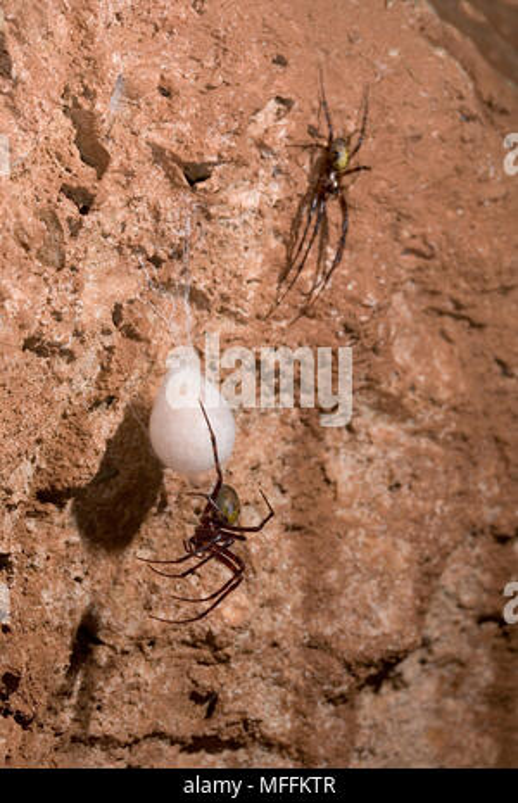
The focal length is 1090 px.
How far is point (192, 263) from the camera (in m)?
0.258
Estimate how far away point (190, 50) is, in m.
0.251
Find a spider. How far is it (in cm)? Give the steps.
Position in the image: (318, 206)
Opposite edges: (296, 318), (365, 90)
Size in the image = sqrt((365 - 296)**2 + (318 - 90)**2) = 238 px
Real size ~ 5.9 cm
Depth = focal length * real size / size in the image = 1090 * 5.9 / 238 = 27.0 cm
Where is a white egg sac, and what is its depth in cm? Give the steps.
Position in the image: (190, 422)
Opposite edges: (185, 366), (195, 472)
Size in the image = sqrt((195 - 185)**2 + (472 - 366)**2) = 106 px
Real size ~ 2.4 cm
Depth = focal length * real size / size in the image = 1090 * 2.4 / 106 = 24.7 cm
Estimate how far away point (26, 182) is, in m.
0.230
